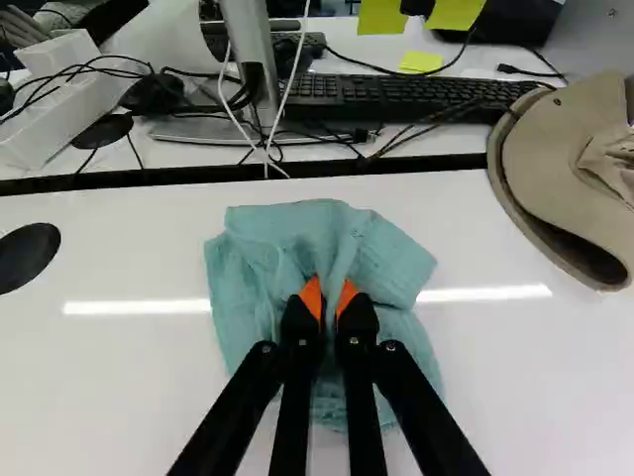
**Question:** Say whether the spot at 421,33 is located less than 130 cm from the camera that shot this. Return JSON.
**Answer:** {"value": true}

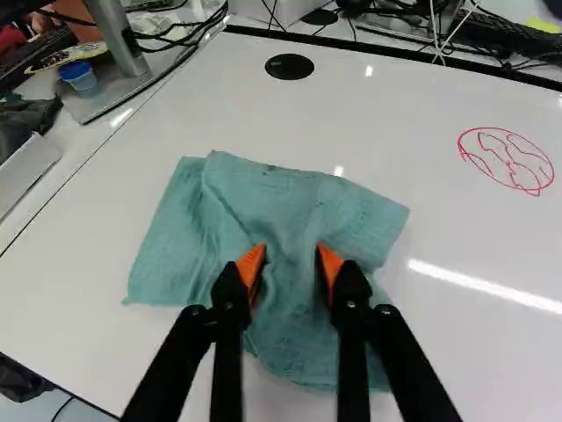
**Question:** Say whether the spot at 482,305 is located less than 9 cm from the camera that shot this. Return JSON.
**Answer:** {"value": false}

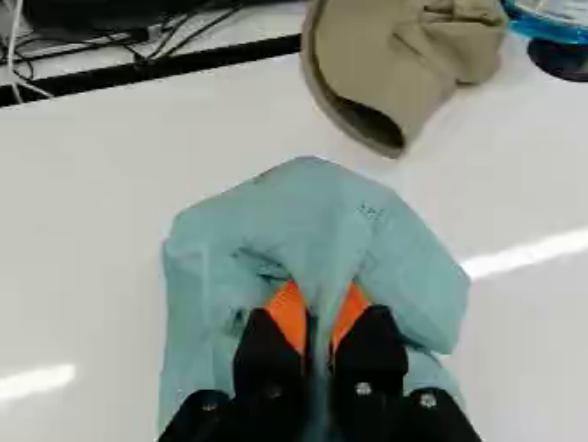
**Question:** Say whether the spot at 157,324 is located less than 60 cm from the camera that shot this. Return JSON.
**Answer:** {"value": true}

